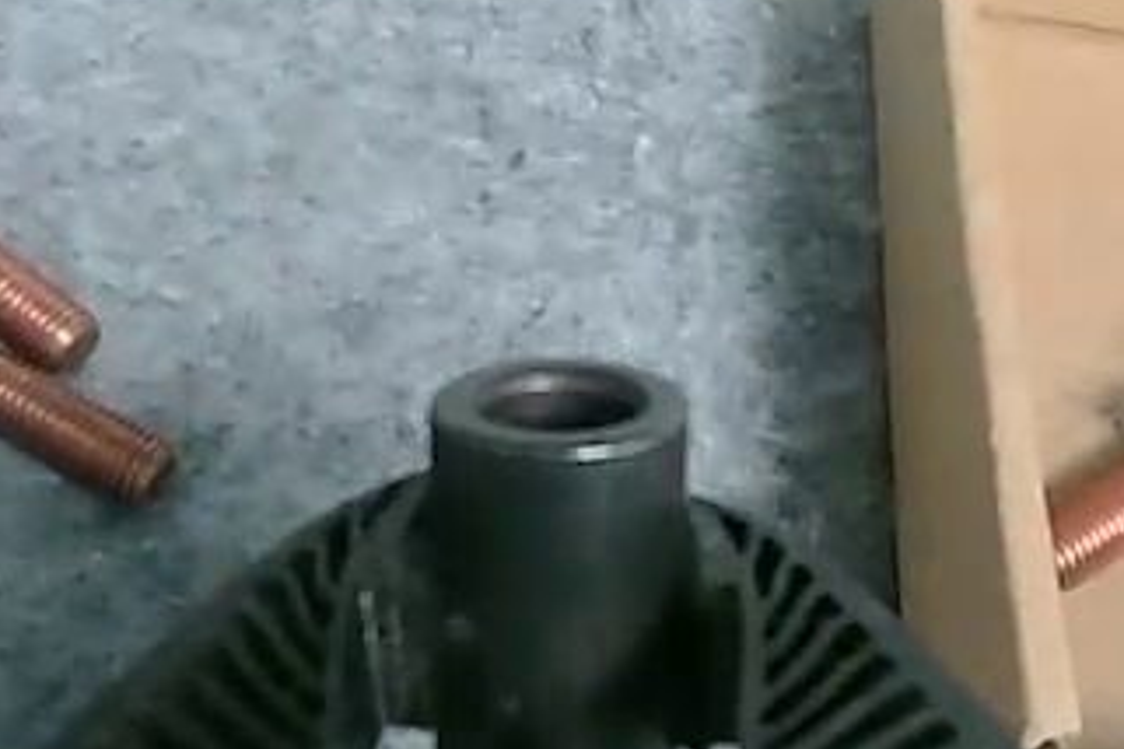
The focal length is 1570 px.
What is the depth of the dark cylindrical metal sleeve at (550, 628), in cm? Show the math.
True size ≈ 1.7 cm
Opposite edges: (442, 628), (677, 628)
Size in pixels = 677 - 442 = 235 px
Distance = focal length · true size / size in pixels = 1570 · 1.7 / 235 = 11.4 cm
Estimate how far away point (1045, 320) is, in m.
0.237
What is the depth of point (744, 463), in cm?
21.4
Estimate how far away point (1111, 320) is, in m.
0.239
